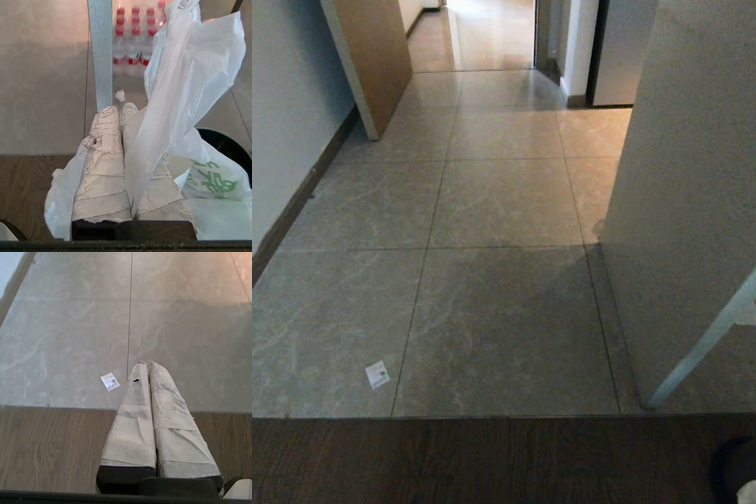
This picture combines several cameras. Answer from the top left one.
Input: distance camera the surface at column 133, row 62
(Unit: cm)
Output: 98 centimetres
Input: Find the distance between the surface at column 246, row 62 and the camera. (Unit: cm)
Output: 113 centimetres
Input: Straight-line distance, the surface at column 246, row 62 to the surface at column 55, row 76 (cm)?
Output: 90 centimetres
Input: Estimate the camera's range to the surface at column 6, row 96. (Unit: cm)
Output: 92 centimetres
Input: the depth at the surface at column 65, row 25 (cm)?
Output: 120 centimetres
